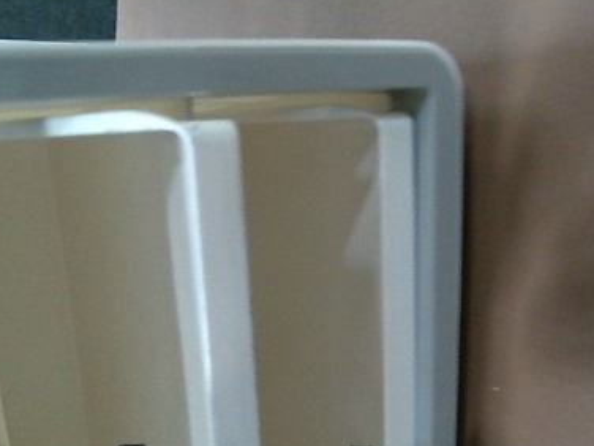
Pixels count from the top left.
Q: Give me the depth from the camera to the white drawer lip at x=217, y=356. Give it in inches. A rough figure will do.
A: 6 inches.
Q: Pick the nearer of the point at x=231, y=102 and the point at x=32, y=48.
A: The point at x=32, y=48.
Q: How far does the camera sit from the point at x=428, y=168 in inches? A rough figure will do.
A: 8 inches.
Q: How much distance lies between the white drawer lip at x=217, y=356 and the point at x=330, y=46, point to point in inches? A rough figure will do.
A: 3 inches.
